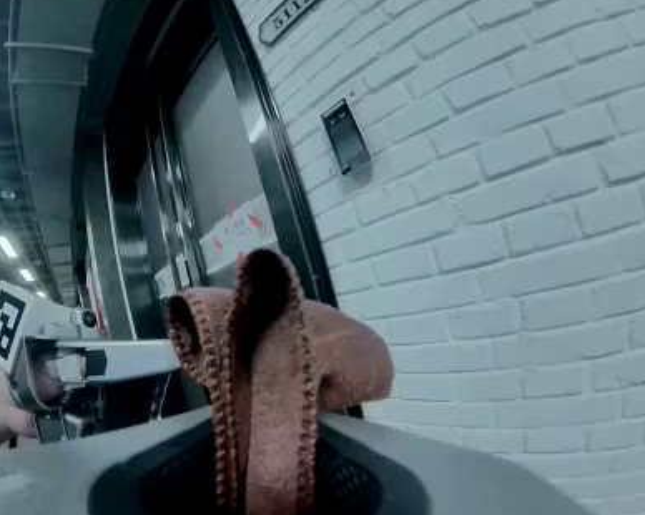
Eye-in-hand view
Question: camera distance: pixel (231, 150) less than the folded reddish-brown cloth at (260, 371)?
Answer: no

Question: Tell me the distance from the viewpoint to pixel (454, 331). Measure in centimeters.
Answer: 45.3 centimeters

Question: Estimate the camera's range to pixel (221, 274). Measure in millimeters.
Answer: 1187 millimeters

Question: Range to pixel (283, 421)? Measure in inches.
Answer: 2.8 inches

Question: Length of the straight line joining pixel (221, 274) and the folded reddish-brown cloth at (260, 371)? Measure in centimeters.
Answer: 121.3 centimeters

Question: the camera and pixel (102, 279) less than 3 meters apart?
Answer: yes

